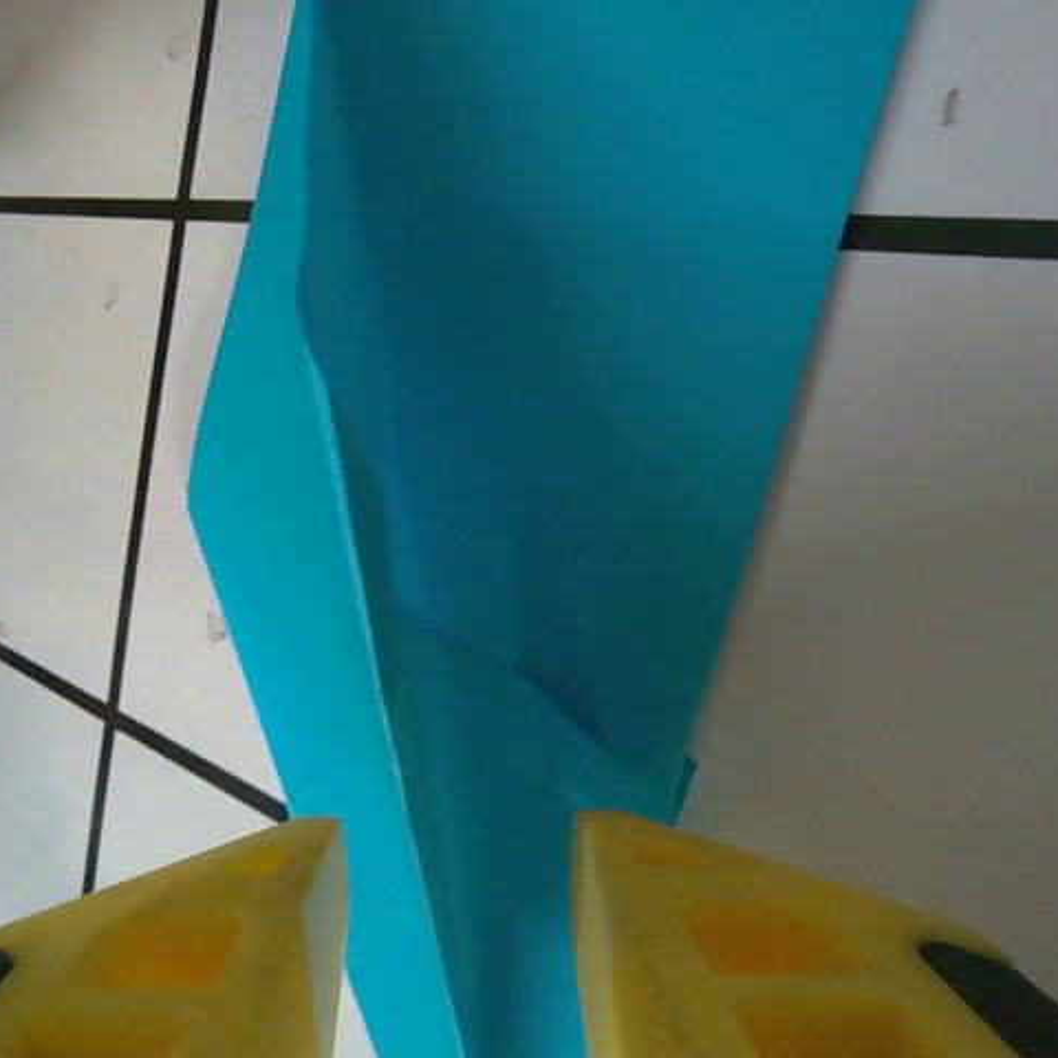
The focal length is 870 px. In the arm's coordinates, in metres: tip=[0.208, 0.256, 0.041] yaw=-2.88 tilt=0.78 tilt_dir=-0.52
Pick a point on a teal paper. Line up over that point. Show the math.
Teal paper: pixel (541, 252)
Spot straight below the gripper: (570, 805)
Error right in the image ~ -0.001 m
Error up in the image ~ 0.075 m
Image right, in the arm's axes = (cos(yaw), sin(yaw)) = (cos(-2.88), sin(-2.88)) = (-0.966, -0.259)
Image up, in the arm's axes = (-sin(yaw), cos(yaw)) = (0.259, -0.966)
Move = error right * image right + error up * image up = -0.001 * (-0.966, -0.259) + 0.075 * (0.259, -0.966) = (0.020, -0.072) m
New position = tip + move = (0.208, 0.256) + (0.020, -0.072) = (0.228, 0.184) m
Length of the move = sqrt(0.020**2 + (-0.072)**2) = 0.075 m
Already lined up (within 0.02 m)? 0.075 >= 0.02, so no
